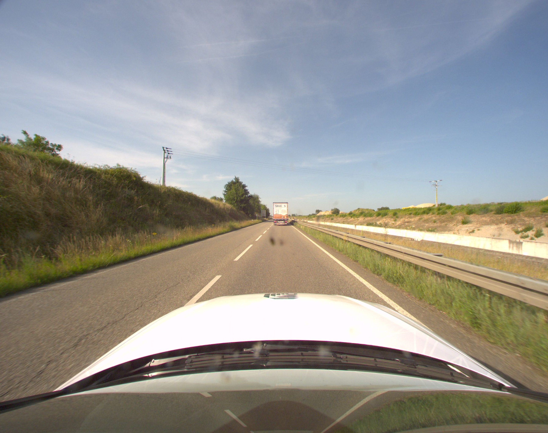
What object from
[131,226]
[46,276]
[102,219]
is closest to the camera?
[46,276]

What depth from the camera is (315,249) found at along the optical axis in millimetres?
9887

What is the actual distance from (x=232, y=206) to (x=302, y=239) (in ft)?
160

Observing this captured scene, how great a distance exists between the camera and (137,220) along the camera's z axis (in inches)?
590

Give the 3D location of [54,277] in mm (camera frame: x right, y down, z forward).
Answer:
(-5640, 1549, 5187)

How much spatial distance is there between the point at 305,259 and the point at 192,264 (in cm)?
394

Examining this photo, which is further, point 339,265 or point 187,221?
point 187,221

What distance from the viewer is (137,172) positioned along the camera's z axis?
2063cm

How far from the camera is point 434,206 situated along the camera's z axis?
70.2 metres

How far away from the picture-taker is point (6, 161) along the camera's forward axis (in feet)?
35.4

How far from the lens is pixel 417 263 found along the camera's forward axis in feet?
14.6

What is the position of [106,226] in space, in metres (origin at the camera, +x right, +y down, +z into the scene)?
(-10.11, 0.65, 12.09)

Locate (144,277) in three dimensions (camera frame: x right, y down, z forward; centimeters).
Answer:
(-357, 164, 548)

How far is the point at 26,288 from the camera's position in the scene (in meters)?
4.57

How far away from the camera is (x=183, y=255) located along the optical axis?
8.65 metres

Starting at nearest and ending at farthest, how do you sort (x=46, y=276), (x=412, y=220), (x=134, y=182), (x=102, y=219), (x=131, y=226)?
1. (x=46, y=276)
2. (x=102, y=219)
3. (x=131, y=226)
4. (x=134, y=182)
5. (x=412, y=220)

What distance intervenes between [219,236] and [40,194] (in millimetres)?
10691

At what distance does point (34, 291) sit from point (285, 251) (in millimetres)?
7429

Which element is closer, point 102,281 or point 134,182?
point 102,281

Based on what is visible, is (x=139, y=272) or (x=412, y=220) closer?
(x=139, y=272)

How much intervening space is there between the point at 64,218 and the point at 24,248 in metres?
4.07

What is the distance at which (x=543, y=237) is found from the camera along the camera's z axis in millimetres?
33279

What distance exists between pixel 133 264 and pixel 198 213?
22.1 metres
